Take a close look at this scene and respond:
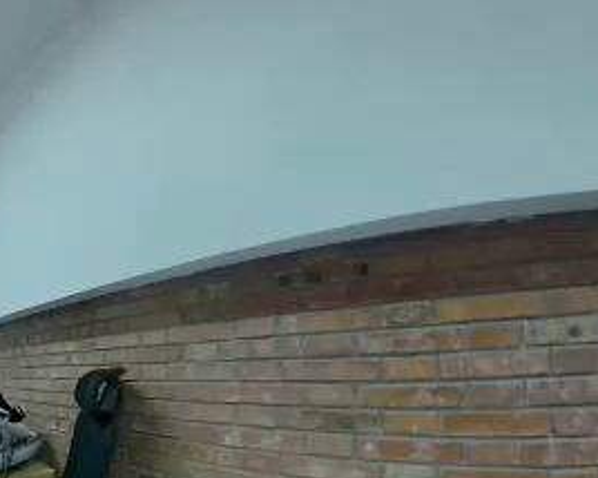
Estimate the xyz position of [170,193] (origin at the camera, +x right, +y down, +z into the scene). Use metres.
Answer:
(-0.339, -0.139, 0.915)

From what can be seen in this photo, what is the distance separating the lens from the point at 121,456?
2.686 ft

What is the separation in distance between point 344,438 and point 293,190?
55.9cm

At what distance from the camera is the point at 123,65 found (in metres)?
1.196

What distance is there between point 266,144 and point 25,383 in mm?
1410

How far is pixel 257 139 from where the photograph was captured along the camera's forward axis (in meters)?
0.873

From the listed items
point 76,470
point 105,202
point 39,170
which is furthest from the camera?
point 39,170

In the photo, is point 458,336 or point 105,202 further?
point 105,202

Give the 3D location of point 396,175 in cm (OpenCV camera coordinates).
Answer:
(19.3, -12.7, 73.9)

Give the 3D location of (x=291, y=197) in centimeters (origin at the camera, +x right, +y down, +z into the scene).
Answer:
(-1.6, -9.0, 79.4)

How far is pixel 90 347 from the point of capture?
1.008 metres

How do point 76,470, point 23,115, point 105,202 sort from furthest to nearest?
point 23,115 → point 105,202 → point 76,470

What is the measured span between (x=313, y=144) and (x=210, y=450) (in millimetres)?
803

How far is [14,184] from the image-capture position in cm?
130.5

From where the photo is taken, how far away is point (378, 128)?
786 millimetres

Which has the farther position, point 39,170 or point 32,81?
point 32,81

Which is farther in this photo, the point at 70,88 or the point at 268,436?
the point at 70,88

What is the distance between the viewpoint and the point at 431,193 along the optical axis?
0.707 meters

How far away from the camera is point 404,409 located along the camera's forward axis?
0.700 m

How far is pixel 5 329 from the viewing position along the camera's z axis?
4.011ft

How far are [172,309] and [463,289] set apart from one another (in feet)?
2.473

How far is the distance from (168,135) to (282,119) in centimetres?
35.6

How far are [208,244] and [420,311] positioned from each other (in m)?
0.503
